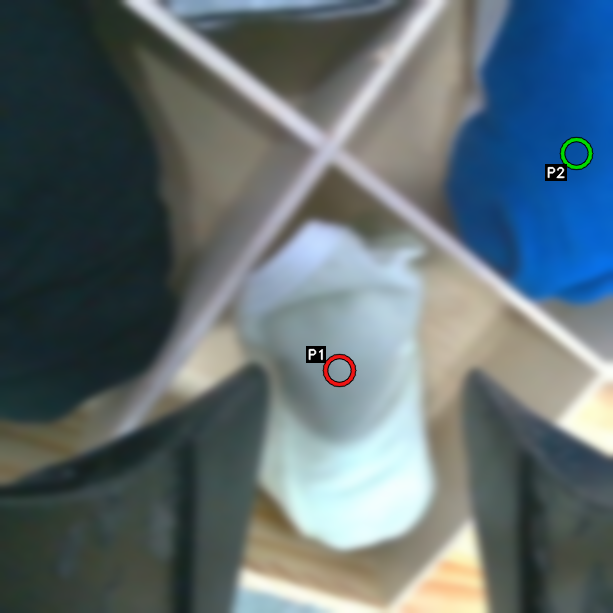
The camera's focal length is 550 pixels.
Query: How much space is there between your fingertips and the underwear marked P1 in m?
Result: ~0.008 m
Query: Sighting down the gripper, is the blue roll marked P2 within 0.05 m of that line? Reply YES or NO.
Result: NO
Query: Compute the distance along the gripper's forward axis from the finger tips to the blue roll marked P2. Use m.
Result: ~0.033 m
